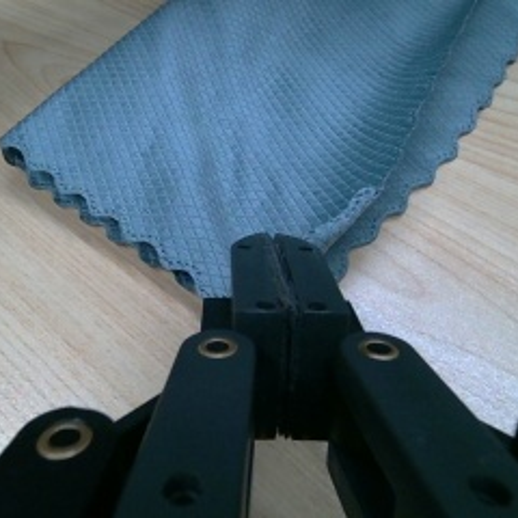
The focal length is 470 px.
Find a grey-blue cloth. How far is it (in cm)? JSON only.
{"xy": [266, 115], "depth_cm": 15.6}
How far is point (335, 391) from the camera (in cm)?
7.5
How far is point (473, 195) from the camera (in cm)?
13.4
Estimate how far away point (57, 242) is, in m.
0.141
